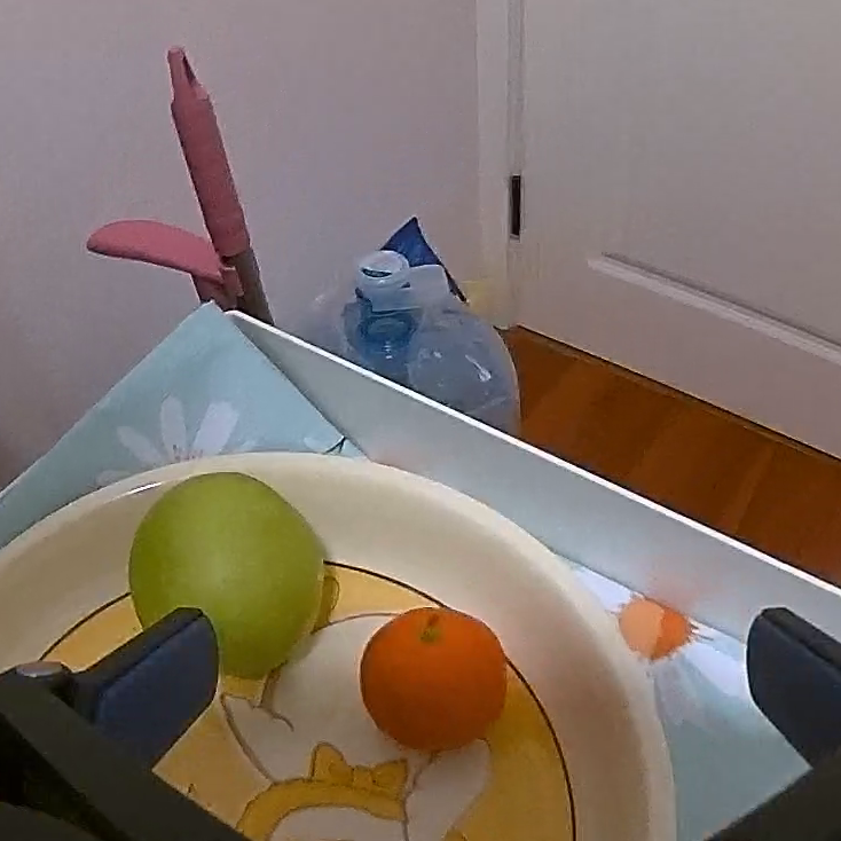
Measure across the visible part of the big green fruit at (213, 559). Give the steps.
Actual size ≈ 5.1 cm
Edges: (142, 519), (315, 618)
Size in the image = √((315 − 142)² + (618 − 519)²) = 199 px
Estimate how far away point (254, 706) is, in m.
0.218
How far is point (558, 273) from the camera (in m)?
1.380
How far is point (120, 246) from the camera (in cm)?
46.0
